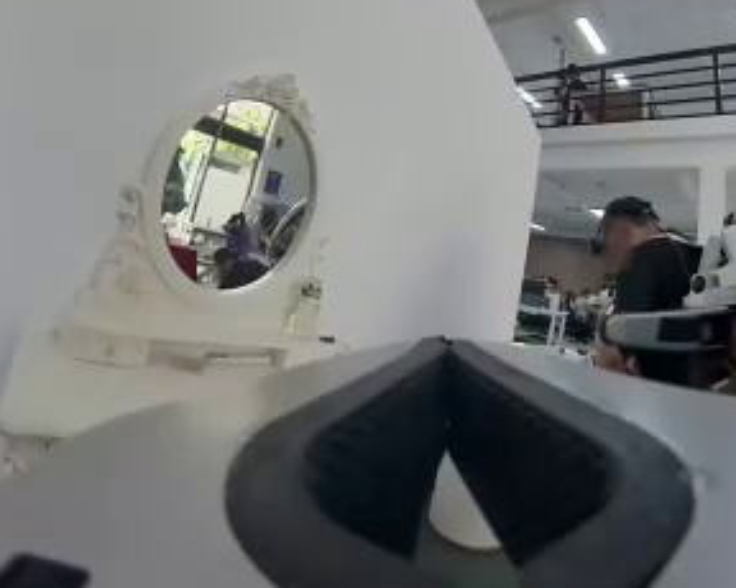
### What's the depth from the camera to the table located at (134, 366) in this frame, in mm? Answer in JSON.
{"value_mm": 945}

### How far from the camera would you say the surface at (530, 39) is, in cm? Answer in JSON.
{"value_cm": 464.3}

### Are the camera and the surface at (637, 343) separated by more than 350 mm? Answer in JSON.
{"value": false}

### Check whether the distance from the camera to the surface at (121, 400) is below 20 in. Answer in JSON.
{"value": false}

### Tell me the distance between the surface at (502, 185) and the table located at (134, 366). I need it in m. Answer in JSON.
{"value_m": 1.787}

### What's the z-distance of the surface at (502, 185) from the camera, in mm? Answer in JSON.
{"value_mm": 1931}

